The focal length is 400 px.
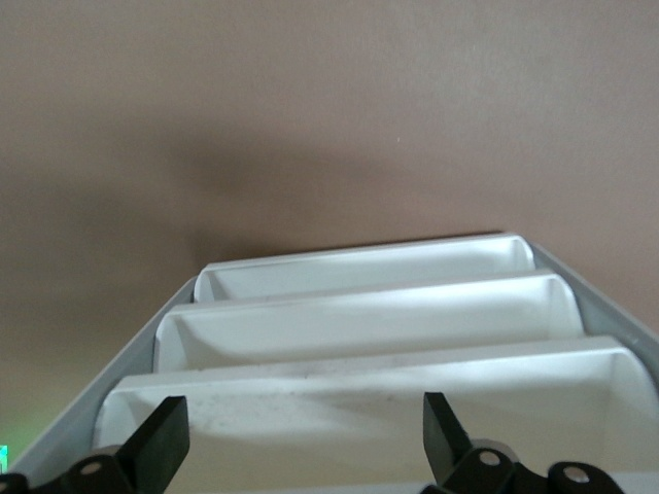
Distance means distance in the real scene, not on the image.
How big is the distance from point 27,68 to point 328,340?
29.1 cm

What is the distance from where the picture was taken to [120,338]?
0.37 m

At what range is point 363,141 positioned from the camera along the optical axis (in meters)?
0.29

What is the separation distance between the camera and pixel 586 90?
276 millimetres

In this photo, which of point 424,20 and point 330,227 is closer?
point 424,20

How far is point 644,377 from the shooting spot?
0.17 m

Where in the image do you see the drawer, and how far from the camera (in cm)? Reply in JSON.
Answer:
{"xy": [359, 373], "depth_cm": 18.9}

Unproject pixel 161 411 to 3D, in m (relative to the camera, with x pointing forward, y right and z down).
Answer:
(0.136, -0.059, 0.055)

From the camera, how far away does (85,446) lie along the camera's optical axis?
0.19 m

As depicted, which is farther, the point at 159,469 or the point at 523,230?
the point at 523,230

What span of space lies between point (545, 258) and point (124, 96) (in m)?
0.33

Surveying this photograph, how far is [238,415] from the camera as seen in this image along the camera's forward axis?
0.661 ft

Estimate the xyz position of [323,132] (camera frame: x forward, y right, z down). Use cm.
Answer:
(29.5, -0.7, -8.8)

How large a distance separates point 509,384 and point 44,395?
0.44 meters

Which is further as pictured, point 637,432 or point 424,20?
point 424,20

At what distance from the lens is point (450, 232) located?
0.32 m

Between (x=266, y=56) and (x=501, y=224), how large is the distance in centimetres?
21.7

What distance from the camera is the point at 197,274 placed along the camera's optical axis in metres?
0.34
